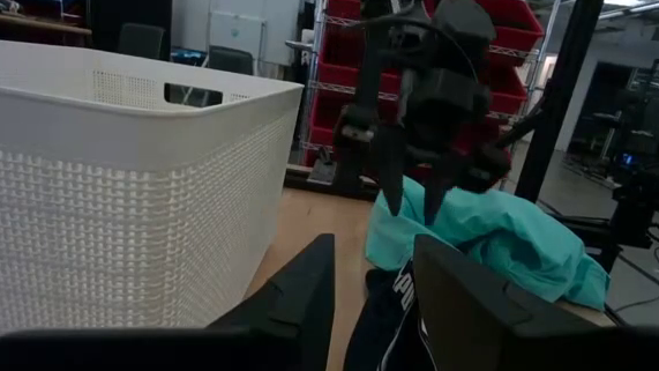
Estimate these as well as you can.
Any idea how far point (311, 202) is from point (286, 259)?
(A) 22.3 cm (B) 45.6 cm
A
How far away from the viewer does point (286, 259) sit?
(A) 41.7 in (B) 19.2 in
B
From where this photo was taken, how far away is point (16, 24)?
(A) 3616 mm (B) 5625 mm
A
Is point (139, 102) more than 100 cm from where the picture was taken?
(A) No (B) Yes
A
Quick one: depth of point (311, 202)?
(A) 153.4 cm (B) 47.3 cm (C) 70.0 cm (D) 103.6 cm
C
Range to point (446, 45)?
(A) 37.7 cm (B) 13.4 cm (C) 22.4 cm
A
